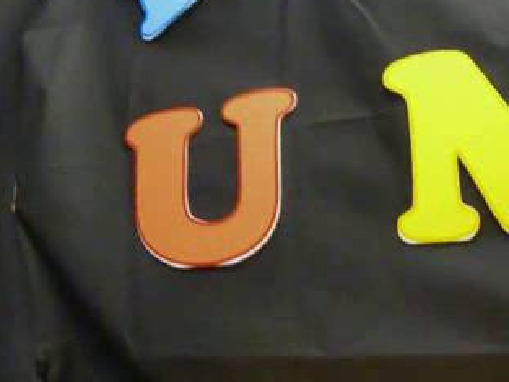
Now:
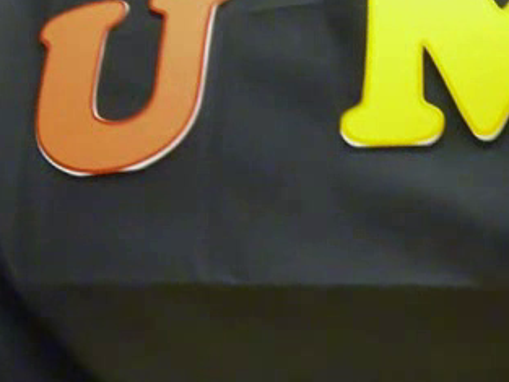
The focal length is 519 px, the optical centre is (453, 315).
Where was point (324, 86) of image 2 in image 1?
[380, 192]
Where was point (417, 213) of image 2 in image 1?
[463, 295]
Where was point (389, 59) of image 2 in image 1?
[430, 168]
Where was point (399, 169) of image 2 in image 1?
[446, 261]
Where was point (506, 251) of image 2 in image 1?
out of view
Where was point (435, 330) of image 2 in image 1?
out of view
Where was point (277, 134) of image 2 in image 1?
[345, 233]
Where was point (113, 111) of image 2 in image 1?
[204, 212]
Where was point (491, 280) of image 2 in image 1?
out of view
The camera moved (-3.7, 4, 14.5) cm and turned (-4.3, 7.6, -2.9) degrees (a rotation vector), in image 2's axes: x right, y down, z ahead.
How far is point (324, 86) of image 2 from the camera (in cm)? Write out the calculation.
In image 1: (380, 192)
Lens distortion: too large to triangulate
Depth by eye ≈ 51.2 cm
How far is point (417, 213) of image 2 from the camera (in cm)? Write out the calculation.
In image 1: (463, 295)
Lens distortion: too large to triangulate
Depth by eye ≈ 54.7 cm
